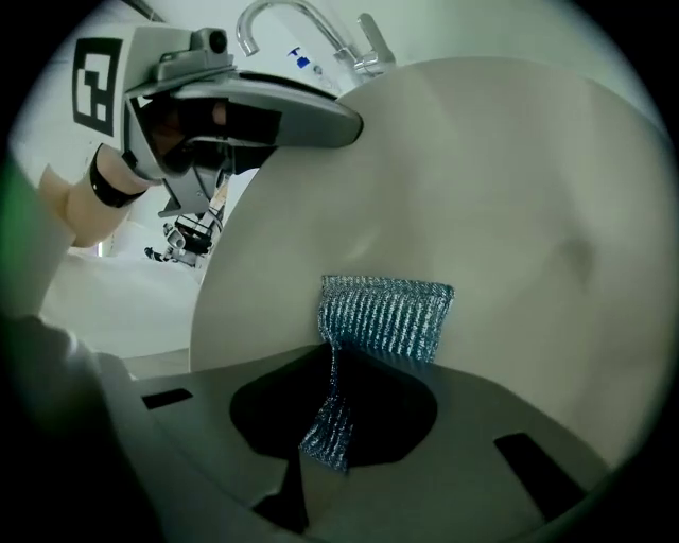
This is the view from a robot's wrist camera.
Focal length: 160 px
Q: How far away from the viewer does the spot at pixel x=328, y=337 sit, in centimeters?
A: The depth is 11 centimeters.
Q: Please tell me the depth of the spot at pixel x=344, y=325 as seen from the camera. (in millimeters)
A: About 109 millimeters.
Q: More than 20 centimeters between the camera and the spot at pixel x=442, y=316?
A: no
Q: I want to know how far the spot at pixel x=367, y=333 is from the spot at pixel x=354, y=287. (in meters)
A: Around 0.03 meters.
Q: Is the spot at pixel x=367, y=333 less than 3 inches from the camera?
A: no
